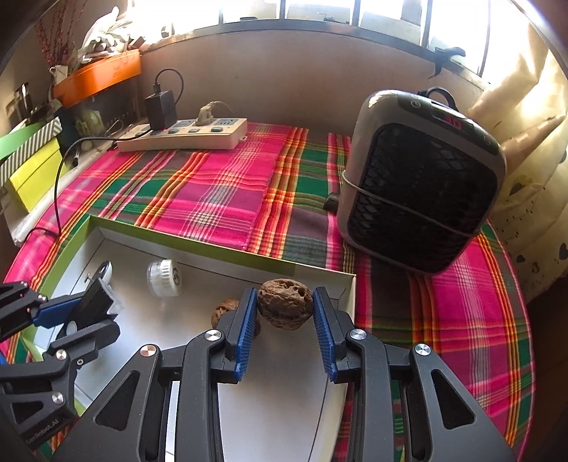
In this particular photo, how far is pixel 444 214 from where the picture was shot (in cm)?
11.4

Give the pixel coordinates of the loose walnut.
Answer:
[221, 310]

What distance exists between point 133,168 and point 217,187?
6.71 inches

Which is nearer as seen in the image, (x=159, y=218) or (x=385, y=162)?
(x=385, y=162)

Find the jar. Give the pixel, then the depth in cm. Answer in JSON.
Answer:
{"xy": [163, 277], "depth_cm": 12.6}

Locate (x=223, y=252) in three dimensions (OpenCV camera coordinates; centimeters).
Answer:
(-3.7, 0.9, 13.6)

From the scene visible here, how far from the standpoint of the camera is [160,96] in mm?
255

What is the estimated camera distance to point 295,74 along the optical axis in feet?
1.083

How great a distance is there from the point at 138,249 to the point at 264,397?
157 mm

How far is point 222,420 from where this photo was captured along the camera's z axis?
0.305ft

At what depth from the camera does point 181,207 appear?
207mm

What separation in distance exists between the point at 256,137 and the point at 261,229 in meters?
0.205

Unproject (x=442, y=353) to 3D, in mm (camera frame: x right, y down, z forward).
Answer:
(126, 90, 119)

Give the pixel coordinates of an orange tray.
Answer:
(99,76)

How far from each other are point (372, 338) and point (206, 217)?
0.574 ft

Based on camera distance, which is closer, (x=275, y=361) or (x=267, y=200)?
(x=275, y=361)

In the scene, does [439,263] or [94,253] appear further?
[94,253]

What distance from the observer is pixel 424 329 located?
0.438 ft

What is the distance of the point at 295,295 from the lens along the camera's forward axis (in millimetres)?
108

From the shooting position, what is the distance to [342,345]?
0.072 meters
